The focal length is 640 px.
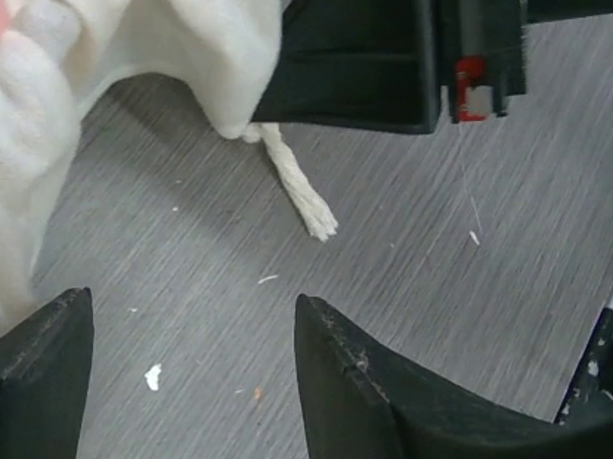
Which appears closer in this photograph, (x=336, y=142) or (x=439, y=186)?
(x=336, y=142)

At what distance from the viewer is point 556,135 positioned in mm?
392

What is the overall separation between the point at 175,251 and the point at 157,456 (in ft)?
0.263

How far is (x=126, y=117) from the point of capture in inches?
9.88

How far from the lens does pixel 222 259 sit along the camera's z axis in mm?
266

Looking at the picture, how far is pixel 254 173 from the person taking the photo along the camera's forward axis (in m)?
0.280

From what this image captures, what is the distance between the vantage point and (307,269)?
0.288 meters

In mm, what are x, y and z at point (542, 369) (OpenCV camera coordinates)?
(122, 74, 359)

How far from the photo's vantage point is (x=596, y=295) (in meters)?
0.390

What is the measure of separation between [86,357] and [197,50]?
0.097 meters

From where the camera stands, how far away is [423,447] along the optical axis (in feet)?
0.217

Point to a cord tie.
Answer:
(300,189)

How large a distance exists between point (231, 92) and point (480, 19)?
73 millimetres

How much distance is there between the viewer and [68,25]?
14.0 cm

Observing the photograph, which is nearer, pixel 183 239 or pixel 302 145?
pixel 183 239

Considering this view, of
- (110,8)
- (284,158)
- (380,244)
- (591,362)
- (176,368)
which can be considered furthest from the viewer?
(591,362)

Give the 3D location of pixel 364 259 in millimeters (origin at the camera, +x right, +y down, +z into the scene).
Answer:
(25, 14, 305)

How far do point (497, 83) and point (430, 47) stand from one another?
2.1 centimetres
